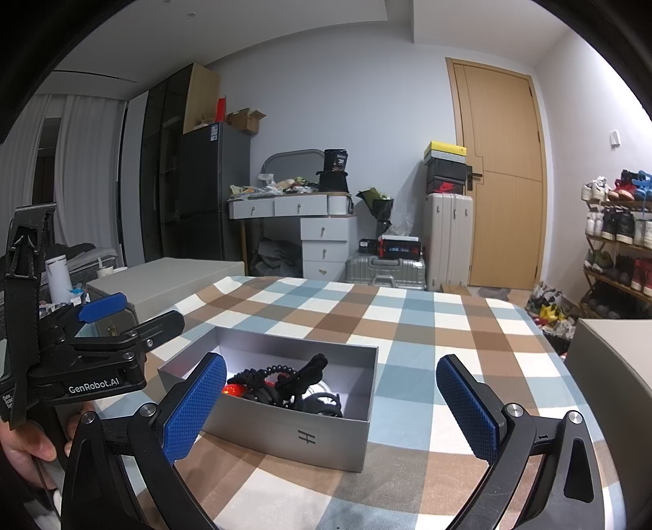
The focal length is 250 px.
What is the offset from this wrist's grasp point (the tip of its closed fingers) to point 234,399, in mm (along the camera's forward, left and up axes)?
(24, 70, -45)

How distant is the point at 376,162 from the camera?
1896 mm

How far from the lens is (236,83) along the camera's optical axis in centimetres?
192.4

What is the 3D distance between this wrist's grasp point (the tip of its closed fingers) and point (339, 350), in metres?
0.107

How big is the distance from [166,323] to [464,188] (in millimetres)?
1807

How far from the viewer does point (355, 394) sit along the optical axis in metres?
0.242

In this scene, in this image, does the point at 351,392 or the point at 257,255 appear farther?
the point at 257,255

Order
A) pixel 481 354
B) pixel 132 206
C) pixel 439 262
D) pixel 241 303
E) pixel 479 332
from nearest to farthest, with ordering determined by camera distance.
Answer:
pixel 481 354
pixel 479 332
pixel 241 303
pixel 439 262
pixel 132 206

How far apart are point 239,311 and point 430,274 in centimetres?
136.1

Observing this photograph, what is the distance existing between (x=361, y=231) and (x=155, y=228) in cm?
212.3

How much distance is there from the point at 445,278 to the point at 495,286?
0.838 metres

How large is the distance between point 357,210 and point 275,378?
1891mm

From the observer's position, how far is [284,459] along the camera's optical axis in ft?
0.542

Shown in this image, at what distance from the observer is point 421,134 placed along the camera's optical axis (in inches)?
67.98

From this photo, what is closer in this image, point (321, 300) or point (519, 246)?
point (321, 300)

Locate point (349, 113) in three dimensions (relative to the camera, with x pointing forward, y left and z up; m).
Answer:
(1.811, -0.140, 1.459)

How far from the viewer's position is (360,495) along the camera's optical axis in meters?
0.132

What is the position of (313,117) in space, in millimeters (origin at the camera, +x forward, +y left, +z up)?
(1889, 172, 1477)

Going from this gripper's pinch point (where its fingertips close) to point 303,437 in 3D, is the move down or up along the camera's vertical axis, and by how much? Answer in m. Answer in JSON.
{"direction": "down", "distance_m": 0.071}

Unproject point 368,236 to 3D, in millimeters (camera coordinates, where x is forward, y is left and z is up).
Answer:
(2018, -296, 382)

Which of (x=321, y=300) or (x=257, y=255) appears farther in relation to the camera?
(x=257, y=255)

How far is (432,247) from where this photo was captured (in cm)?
149.7

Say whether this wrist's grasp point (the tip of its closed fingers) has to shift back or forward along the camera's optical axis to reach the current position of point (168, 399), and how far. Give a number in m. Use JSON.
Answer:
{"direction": "back", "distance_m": 0.063}

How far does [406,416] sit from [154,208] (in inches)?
111.69

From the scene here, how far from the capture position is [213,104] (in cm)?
195.8

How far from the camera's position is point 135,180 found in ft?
6.630

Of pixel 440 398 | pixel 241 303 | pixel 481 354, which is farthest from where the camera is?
pixel 241 303
